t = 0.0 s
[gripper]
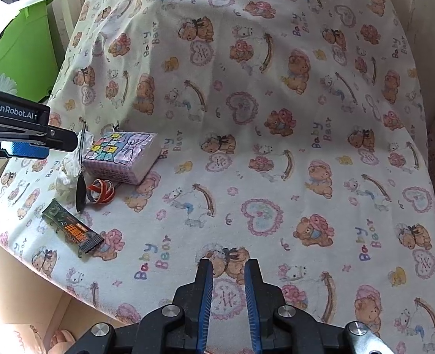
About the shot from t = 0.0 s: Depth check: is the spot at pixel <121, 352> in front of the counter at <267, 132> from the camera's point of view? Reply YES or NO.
YES
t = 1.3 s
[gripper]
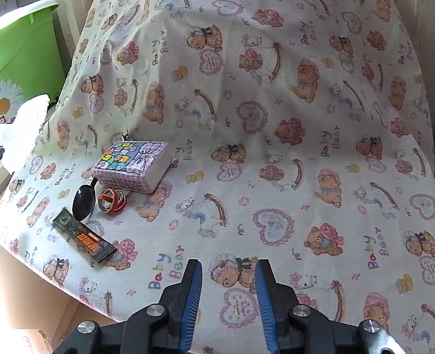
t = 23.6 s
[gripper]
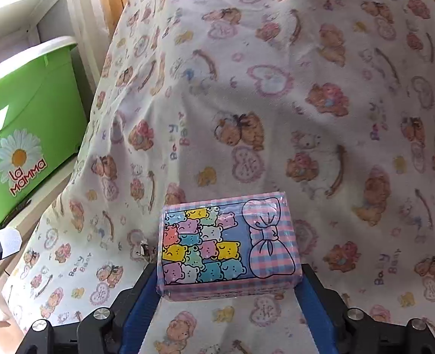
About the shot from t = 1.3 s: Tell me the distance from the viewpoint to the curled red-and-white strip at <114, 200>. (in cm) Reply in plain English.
The camera is separated from the curled red-and-white strip at <114, 200> by 20.6 centimetres.
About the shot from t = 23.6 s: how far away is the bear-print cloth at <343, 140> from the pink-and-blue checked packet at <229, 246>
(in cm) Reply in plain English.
The Euclidean distance from the pink-and-blue checked packet at <229, 246> to the bear-print cloth at <343, 140> measures 10.4 centimetres.
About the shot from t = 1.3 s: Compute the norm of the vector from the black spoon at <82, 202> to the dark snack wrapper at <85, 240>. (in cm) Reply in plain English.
The 3D distance between the black spoon at <82, 202> and the dark snack wrapper at <85, 240> comes to 4.4 centimetres.
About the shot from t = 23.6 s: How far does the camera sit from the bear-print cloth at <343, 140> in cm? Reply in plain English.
From the lens, the bear-print cloth at <343, 140> is about 14.1 centimetres away.
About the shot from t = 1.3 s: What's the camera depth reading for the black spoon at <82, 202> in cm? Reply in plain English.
The camera depth at the black spoon at <82, 202> is 20.7 centimetres.
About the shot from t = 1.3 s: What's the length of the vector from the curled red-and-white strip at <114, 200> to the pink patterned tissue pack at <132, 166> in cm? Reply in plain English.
The distance from the curled red-and-white strip at <114, 200> to the pink patterned tissue pack at <132, 166> is 3.7 centimetres.
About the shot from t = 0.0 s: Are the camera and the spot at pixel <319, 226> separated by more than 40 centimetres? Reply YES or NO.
NO
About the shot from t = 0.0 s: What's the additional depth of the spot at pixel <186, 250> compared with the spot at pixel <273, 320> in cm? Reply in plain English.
The extra depth of the spot at pixel <186, 250> over the spot at pixel <273, 320> is 9.6 centimetres.
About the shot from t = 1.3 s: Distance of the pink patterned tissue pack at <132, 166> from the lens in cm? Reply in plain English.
The picture puts the pink patterned tissue pack at <132, 166> at a depth of 21.2 centimetres.
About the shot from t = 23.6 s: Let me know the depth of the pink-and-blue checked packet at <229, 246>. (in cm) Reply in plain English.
Looking through the camera, the pink-and-blue checked packet at <229, 246> is about 10.8 centimetres away.
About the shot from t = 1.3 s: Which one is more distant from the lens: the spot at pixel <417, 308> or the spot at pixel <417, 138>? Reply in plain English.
Comparing the spot at pixel <417, 308> with the spot at pixel <417, 138>, the object at greater depth is the spot at pixel <417, 138>.
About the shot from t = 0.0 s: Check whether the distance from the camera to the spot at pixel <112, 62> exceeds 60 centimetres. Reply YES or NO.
NO
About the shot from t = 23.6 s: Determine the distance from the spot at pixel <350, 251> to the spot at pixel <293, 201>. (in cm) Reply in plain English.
The direct distance between the spot at pixel <350, 251> and the spot at pixel <293, 201> works out to 6.8 centimetres.
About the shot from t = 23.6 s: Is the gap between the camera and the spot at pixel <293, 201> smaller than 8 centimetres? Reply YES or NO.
NO
